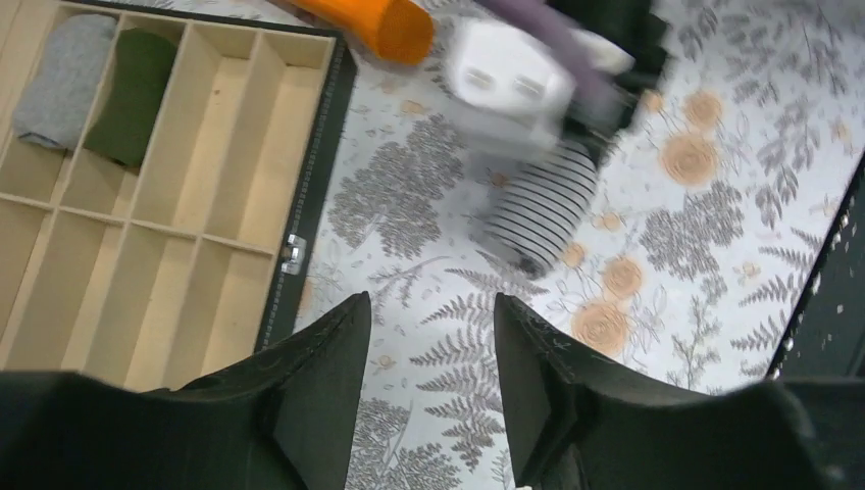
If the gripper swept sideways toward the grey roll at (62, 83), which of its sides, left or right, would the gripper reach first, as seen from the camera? right
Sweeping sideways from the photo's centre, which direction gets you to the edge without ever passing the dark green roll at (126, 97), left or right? right
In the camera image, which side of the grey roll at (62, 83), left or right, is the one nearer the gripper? right
